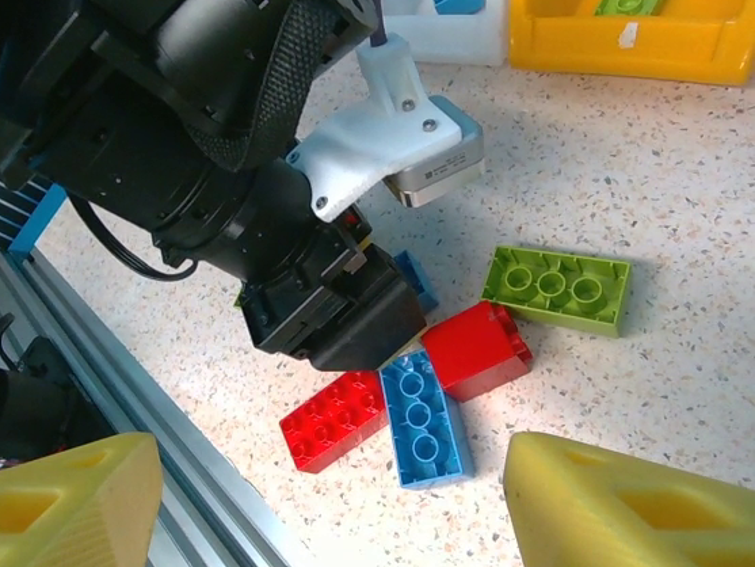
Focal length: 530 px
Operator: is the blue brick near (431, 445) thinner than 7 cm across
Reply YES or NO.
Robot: YES
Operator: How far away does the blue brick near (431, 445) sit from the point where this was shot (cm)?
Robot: ~25.9 cm
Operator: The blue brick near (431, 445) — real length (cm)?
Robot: ~6.4 cm
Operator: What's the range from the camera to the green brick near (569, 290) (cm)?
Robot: ~25.7 cm
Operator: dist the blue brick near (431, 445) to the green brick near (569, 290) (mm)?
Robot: ~101 mm
